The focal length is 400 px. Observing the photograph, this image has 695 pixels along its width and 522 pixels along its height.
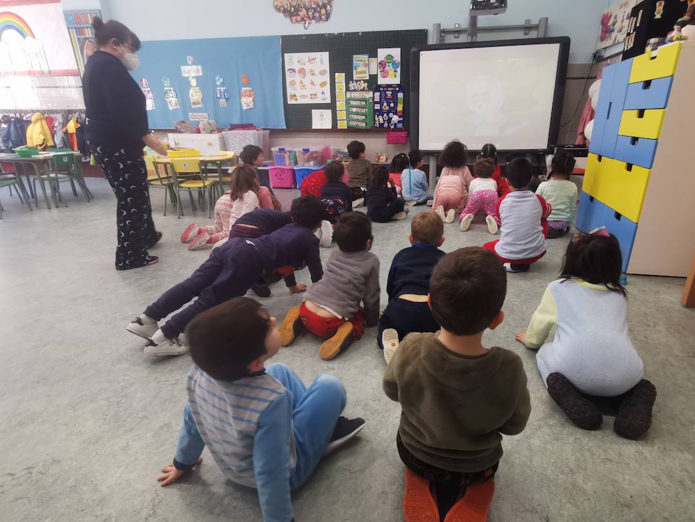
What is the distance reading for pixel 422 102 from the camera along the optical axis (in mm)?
5589

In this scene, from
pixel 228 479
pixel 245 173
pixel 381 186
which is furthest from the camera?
pixel 381 186

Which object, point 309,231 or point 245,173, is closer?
point 309,231

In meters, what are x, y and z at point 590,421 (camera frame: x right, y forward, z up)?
(0.90, 1.41, -0.59)

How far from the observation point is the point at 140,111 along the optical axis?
316 cm

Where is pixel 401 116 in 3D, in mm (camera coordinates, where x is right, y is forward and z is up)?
(802, 5941, 2102)

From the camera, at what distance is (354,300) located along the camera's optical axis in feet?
6.88

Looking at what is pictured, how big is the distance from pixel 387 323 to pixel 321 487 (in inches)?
32.8

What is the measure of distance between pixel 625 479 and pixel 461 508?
59 cm

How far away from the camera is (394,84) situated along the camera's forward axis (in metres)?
5.85

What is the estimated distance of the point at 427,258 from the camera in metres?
1.93

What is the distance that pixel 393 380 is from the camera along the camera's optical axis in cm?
107

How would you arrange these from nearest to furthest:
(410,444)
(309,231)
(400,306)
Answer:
1. (410,444)
2. (400,306)
3. (309,231)

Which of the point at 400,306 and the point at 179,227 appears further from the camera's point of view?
the point at 179,227

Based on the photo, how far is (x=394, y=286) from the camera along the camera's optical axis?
199 cm

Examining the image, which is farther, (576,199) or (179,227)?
(179,227)

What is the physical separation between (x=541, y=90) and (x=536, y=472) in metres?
5.10

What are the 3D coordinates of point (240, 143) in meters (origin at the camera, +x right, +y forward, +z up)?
(-1.62, 6.40, 1.78)

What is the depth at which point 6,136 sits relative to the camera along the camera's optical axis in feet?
25.6

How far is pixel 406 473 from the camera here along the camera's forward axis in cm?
124

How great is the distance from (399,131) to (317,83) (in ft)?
4.70

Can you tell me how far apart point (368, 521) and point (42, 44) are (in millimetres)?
9351

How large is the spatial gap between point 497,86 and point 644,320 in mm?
4026
